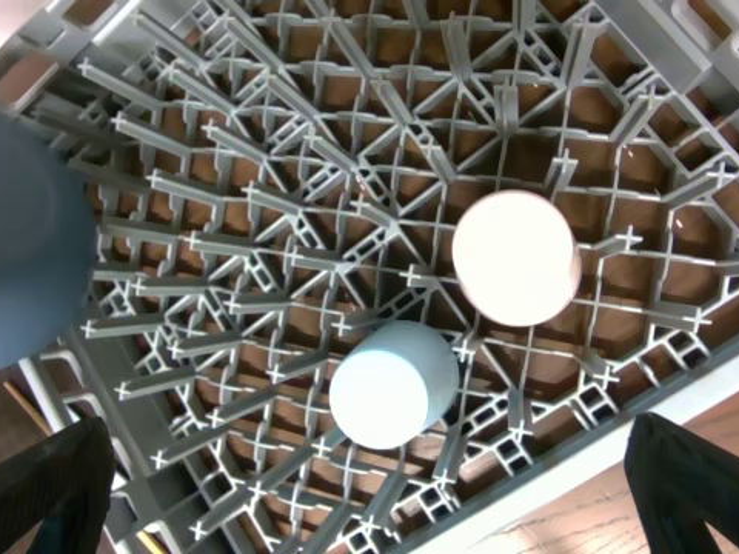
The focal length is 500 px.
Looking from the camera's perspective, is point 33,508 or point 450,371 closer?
point 33,508

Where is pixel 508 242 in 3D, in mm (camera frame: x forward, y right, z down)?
(241, 67, -17)

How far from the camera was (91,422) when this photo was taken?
8.7 centimetres

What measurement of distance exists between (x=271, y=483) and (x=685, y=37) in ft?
1.207

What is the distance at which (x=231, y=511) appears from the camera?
1.173 ft

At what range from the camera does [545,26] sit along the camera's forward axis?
343 mm

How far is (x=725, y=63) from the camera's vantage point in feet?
0.869

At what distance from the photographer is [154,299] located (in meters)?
0.438

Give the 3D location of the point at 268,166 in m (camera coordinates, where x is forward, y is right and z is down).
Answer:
(0.402, -0.081, -0.089)

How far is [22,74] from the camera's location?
40.0cm

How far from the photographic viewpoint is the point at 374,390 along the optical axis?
0.912ft

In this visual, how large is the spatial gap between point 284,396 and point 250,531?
0.123 meters

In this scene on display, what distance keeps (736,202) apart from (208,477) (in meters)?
0.432

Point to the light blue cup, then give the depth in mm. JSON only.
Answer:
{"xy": [393, 383], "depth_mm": 276}

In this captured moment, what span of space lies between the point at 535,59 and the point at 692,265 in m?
0.174

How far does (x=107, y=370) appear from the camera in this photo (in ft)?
1.343

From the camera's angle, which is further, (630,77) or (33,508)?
(630,77)

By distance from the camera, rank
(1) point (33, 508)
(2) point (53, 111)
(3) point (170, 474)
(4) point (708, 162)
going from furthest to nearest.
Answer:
1. (2) point (53, 111)
2. (3) point (170, 474)
3. (4) point (708, 162)
4. (1) point (33, 508)

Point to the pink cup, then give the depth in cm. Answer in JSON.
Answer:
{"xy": [514, 257], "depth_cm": 24.0}
